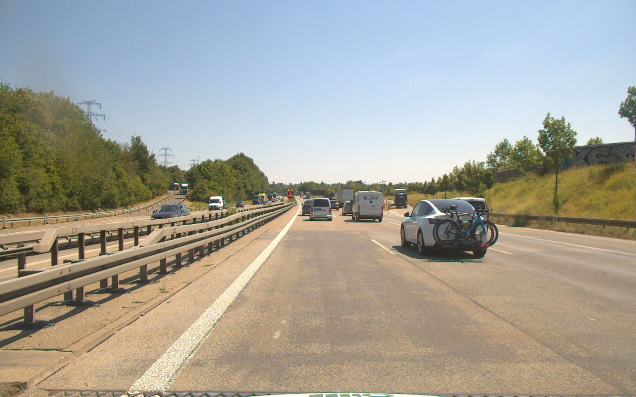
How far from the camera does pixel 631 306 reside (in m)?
7.86

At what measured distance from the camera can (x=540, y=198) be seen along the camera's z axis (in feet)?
149

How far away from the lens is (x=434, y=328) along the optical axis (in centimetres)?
649

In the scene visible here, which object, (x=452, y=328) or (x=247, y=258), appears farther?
(x=247, y=258)

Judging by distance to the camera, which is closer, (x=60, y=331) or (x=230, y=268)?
(x=60, y=331)

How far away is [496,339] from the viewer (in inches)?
234

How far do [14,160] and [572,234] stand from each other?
163 feet

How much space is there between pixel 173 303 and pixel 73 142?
257ft

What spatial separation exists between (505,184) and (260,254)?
55310 millimetres

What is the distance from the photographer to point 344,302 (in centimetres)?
800

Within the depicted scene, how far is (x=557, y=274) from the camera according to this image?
11.5m

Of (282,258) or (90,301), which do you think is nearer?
(90,301)

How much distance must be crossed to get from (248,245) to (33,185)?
50.0m

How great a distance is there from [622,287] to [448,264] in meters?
4.09

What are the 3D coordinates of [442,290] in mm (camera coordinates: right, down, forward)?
(2042, 1558, 9181)

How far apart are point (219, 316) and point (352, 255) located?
8.21 meters

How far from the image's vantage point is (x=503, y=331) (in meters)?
6.28

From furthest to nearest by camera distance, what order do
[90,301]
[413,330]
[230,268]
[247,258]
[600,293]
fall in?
[247,258]
[230,268]
[600,293]
[90,301]
[413,330]

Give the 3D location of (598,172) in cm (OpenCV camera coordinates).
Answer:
(2099, -166, 4074)

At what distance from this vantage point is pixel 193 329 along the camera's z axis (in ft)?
20.7

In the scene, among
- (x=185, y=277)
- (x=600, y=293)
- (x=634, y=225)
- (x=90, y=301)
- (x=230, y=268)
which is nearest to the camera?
(x=90, y=301)

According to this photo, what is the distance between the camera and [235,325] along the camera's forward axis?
656 cm

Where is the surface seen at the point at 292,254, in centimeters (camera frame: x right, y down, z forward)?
(-88, 161, 1530)
